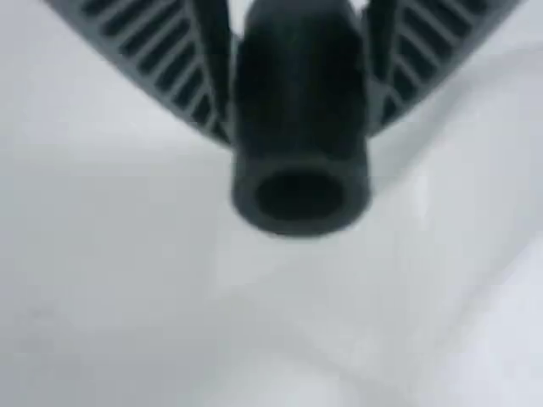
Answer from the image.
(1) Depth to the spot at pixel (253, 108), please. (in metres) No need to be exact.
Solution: 0.08
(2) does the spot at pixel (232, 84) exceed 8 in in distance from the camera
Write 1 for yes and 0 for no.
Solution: 0
